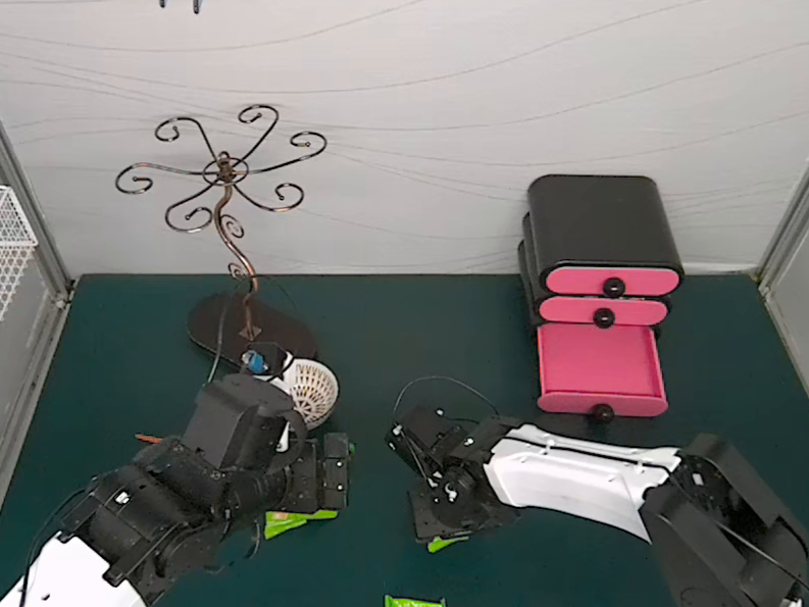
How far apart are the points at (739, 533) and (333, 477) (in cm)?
32.7
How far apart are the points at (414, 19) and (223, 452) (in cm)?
65.6
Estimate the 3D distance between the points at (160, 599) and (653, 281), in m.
0.791
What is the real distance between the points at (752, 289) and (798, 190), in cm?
18.8
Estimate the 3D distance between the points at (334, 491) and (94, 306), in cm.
71.9
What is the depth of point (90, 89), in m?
1.015
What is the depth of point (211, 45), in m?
0.959
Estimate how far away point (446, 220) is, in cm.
119.7
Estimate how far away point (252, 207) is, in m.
0.859
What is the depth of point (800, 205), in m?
1.149
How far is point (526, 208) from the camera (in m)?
1.165
